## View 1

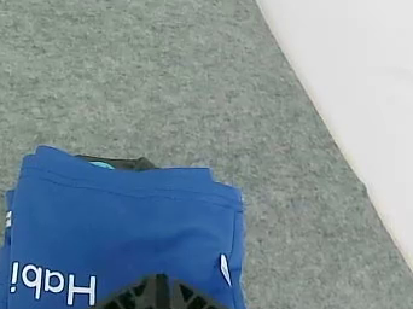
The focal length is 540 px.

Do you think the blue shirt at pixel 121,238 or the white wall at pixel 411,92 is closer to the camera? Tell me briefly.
The nearer one is the blue shirt.

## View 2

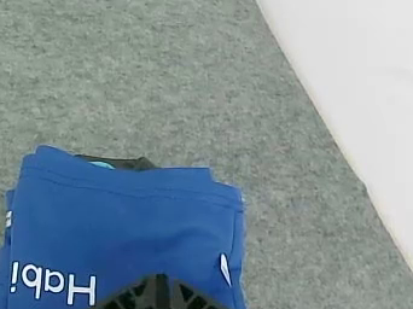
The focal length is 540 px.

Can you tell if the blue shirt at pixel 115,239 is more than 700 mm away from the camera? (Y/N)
N

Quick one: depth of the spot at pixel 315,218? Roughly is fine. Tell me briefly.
Depth: 525 mm.

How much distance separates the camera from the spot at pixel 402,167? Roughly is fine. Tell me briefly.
I'd estimate 549 mm.

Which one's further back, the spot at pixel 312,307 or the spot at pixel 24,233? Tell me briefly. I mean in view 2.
Looks like the spot at pixel 312,307.

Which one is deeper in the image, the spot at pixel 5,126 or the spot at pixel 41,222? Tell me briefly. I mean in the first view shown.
I'd go with the spot at pixel 5,126.

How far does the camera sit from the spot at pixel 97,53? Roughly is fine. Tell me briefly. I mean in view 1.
I'd say 533 mm.

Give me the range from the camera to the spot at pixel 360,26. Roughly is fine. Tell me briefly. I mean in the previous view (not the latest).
I'd say 578 mm.

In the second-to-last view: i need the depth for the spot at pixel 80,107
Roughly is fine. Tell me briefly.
About 485 mm from the camera.

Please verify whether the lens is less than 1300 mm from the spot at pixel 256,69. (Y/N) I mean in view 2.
Y

